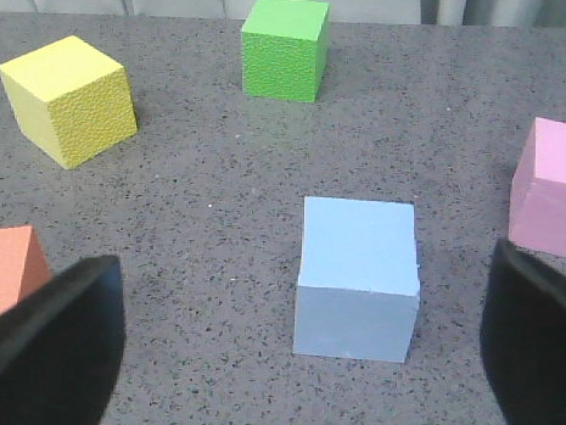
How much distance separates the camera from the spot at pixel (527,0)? about 0.575 meters
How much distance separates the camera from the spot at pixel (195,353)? about 0.331 meters
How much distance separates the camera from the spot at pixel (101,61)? about 0.419 meters
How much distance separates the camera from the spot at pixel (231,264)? about 0.372 meters
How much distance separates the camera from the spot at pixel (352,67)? about 0.524 meters
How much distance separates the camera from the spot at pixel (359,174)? about 0.428 meters
